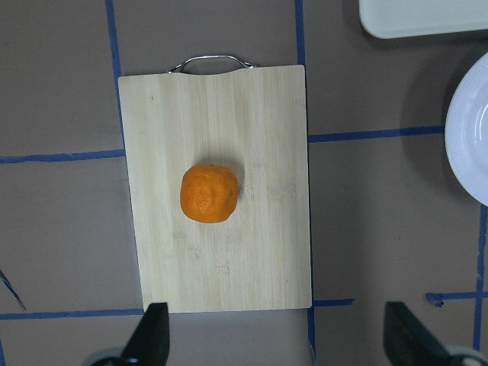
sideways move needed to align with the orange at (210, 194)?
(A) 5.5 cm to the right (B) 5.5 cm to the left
B
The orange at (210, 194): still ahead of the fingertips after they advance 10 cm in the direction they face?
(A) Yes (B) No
A
